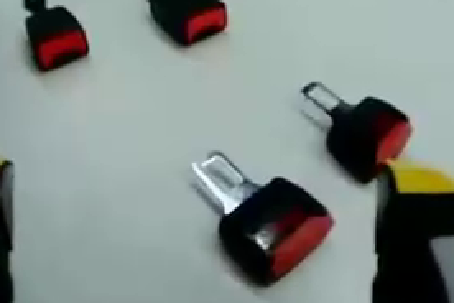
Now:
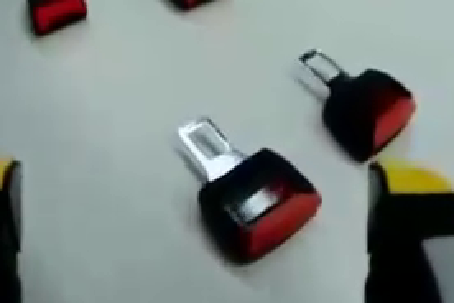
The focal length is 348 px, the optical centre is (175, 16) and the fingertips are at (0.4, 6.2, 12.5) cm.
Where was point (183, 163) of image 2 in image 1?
[200, 198]
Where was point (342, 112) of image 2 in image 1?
[345, 139]
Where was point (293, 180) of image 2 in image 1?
[308, 205]
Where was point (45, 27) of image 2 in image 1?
[48, 63]
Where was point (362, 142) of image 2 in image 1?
[365, 165]
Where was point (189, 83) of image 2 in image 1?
[195, 118]
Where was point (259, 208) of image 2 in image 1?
[279, 233]
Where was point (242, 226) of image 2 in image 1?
[265, 251]
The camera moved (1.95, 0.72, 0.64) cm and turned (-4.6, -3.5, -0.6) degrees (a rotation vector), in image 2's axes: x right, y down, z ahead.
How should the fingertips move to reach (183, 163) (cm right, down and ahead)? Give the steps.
Match in image 1: (200, 198)
Lens distortion: large, but it mostly cancels out here
Corrected for the turn = (200, 198) rotated by (4.6, 3.5, 0.6) degrees = (218, 165)
Shift in x = 218 - 183 = 35 px
Pixels from centre = 218 - 175 = 43 px
Depth = (focal length * move right - pixels from centre * move ahead) / shift = (348 * 1.95 - 43 * 0.64) / 35 = (678.6 - 27.52) / 35 = 651.08 / 35 = 18.6 cm
Right of the camera ≈ 0.5 cm
Down from the camera ≈ 8.4 cm
Offset = (right, down, depth) - fingertips = (0.5, 8.4, 18.6) - (0.4, 6.2, 12.5) = (0.1, 2.2, 6.1) cm
Between the fingers? no
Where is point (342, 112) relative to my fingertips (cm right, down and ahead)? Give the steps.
Match in image 1: (345, 139)
Lens distortion: too large to triangulate
Estimated depth ≈ 18.5 cm
Right of the camera ≈ 10.0 cm
Down from the camera ≈ 5.7 cm
Offset = (right, down, depth) - fingertips = (10.0, 5.7, 18.5) - (0.4, 6.2, 12.5) = (9.6, -0.5, 6.0) cm
Between the fingers? no
